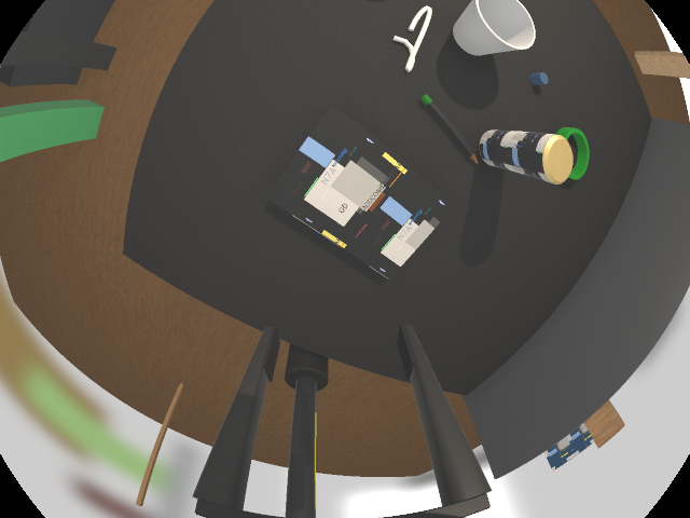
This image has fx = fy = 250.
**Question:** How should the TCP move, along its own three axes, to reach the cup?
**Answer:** Right by 16.0 cm / up by 24.2 cm / forward by 16.1 cm.

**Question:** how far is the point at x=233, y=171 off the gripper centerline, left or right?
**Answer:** Left by 13.7 cm.

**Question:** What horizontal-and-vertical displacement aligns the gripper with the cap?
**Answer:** Right by 29.9 cm / up by 23.4 cm.

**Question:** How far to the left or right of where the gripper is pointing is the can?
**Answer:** Right by 19.8 cm.

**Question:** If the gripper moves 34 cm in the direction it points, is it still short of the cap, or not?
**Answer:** No.

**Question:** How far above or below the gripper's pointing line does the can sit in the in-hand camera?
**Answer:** Up by 10.4 cm.

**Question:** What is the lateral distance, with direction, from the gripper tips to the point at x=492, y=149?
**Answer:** Right by 19.7 cm.

